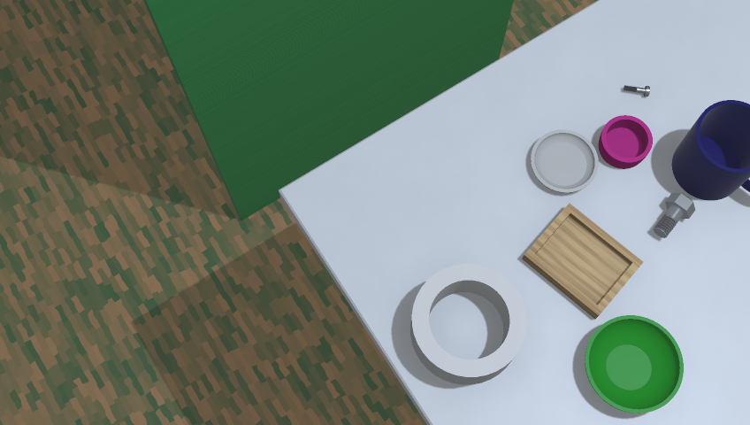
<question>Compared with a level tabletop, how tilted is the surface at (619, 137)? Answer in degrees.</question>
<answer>0</answer>
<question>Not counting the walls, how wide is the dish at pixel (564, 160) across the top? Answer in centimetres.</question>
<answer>6.2</answer>
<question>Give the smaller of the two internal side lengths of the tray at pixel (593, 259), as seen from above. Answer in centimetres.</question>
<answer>5.8</answer>
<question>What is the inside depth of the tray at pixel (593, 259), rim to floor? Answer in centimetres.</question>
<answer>0.8</answer>
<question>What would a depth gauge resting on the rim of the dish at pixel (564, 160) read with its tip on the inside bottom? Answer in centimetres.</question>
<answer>0.9</answer>
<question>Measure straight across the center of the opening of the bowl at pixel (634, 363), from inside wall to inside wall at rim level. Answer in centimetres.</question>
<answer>8.6</answer>
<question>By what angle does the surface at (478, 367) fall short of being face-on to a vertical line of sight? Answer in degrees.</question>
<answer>0</answer>
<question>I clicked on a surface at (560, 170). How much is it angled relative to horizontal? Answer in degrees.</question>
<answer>0</answer>
